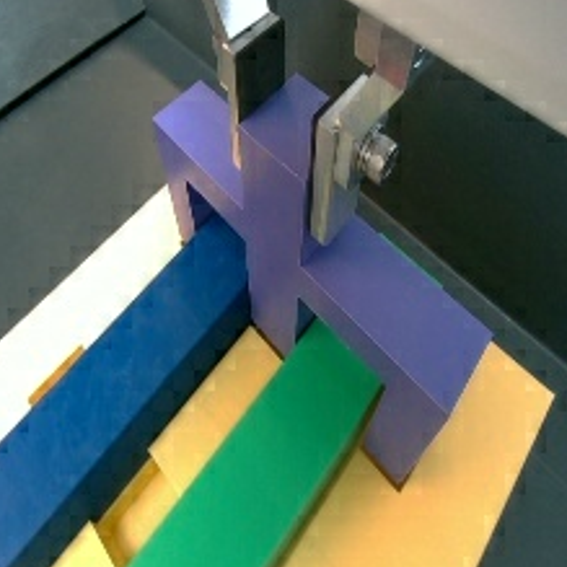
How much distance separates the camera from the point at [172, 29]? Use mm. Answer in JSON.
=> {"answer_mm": 417}
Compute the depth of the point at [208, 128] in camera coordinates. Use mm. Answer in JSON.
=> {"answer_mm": 186}
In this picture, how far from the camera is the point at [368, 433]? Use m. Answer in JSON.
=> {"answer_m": 0.180}
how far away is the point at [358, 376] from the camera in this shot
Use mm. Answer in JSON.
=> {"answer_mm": 178}
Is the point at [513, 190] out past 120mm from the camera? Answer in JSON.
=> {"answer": true}
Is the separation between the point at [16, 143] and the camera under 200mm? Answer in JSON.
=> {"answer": false}
